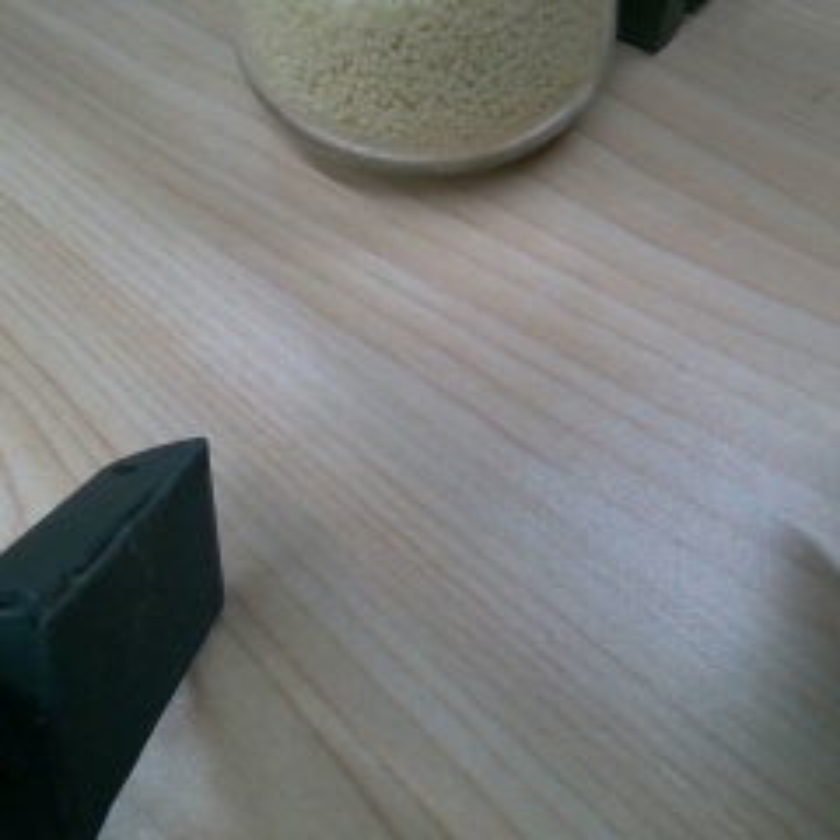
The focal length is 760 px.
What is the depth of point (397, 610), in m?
0.093
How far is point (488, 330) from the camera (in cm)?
11.3
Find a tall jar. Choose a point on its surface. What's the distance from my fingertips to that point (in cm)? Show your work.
Where the fingertips would meet: at (520, 479), depth ~ 11.2 cm
Tall jar: at (421, 85), depth ~ 10.8 cm
Forward = object depth - fingertip depth = 10.8 - 11.2 = -0.4 cm
Right of the fingertips ~ -1.4 cm
Down from the fingertips ~ -5.6 cm
Total distance = sqrt(forward**2 + right**2 + down**2) = sqrt((-0.4)**2 + (-1.4)**2 + (-5.6)**2) = 5.8 cm
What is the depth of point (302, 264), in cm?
11.9
